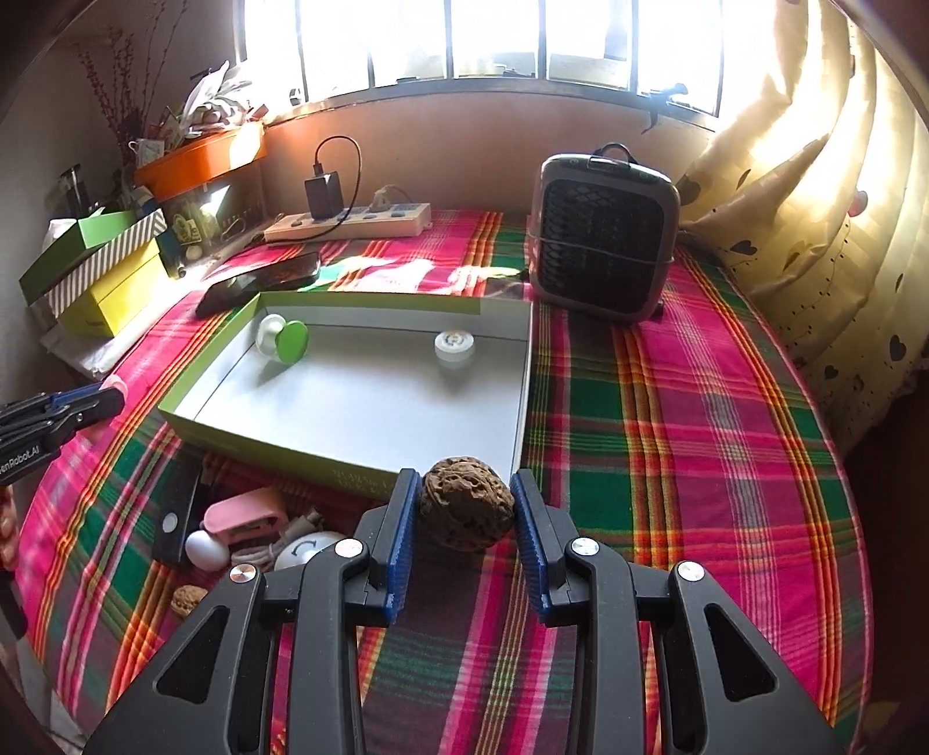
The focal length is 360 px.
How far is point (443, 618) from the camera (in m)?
0.139
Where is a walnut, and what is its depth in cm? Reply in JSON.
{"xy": [465, 504], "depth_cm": 9.9}
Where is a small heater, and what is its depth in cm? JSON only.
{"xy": [604, 218], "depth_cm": 22.9}
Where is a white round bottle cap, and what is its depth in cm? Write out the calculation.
Position in the image: (453, 344)
Endpoints: (435, 346), (474, 346)
Size in pixels = 474 - 435 = 39 px
Physical size ≈ 2.6 cm
Distance = focal length · physical size / size in pixels = 360 · 2.6 / 39 = 24.0 cm
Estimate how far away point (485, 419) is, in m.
0.217
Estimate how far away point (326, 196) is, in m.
0.431
